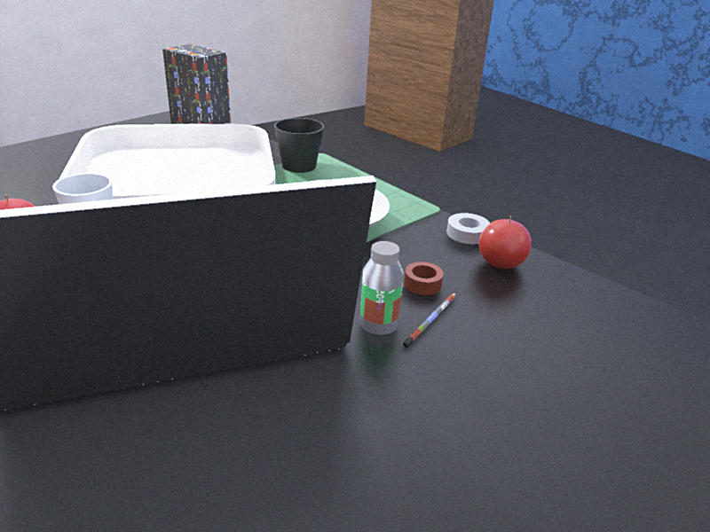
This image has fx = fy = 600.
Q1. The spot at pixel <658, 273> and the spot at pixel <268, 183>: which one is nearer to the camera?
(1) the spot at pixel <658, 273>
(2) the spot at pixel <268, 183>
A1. 2

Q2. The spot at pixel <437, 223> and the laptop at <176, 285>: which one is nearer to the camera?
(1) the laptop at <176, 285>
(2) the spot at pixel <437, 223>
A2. 1

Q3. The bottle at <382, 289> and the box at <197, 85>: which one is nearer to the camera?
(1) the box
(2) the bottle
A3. 2

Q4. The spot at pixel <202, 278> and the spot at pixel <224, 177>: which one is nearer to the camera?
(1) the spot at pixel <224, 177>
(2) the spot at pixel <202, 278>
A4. 2

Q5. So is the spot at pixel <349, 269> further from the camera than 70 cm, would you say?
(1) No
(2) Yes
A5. 1

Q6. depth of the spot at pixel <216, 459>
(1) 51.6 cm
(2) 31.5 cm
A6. 1

